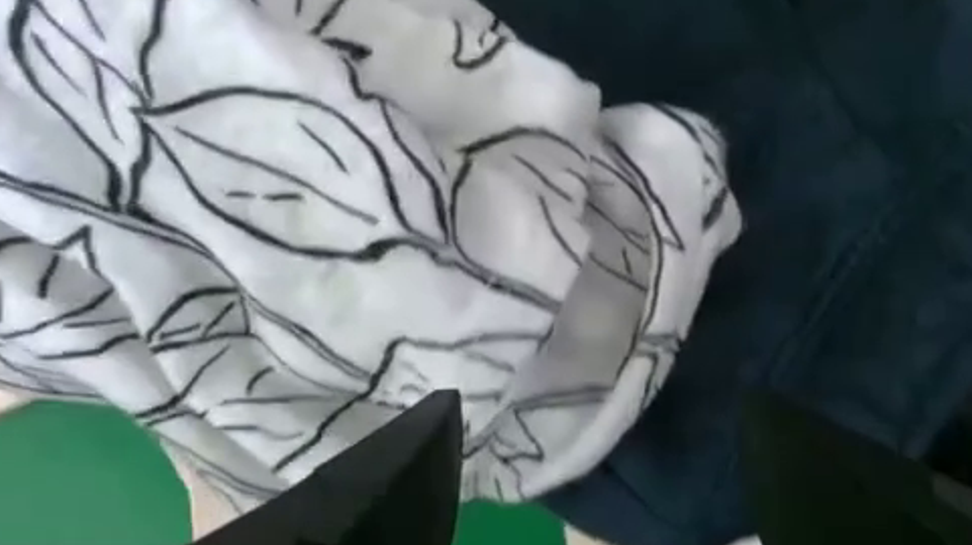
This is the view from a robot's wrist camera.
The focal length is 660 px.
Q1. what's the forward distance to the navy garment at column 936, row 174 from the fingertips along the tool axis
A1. That'd be 5 centimeters.

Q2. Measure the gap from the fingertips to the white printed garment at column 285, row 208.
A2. About 7 centimeters straight-line.

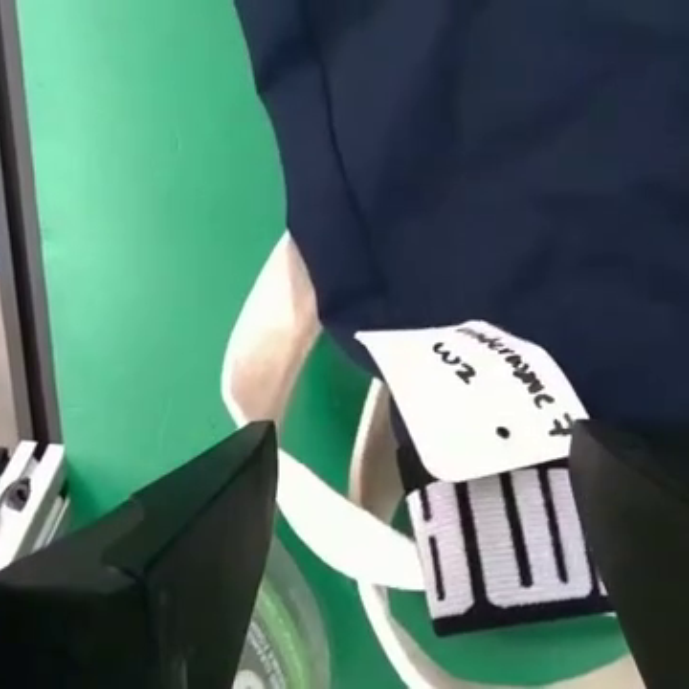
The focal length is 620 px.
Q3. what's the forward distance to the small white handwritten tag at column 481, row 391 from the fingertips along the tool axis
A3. That'd be 1 centimeter.

